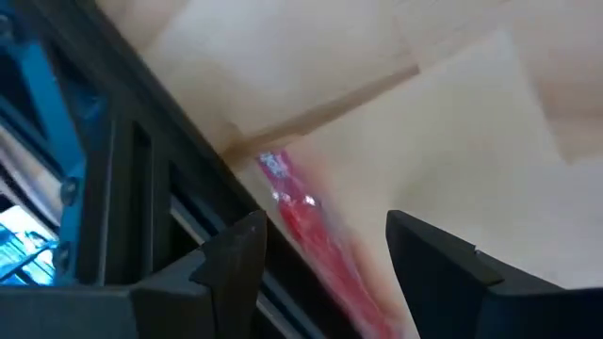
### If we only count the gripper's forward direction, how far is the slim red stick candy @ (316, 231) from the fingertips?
27 millimeters

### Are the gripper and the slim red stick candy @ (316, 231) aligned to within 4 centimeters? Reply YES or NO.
YES

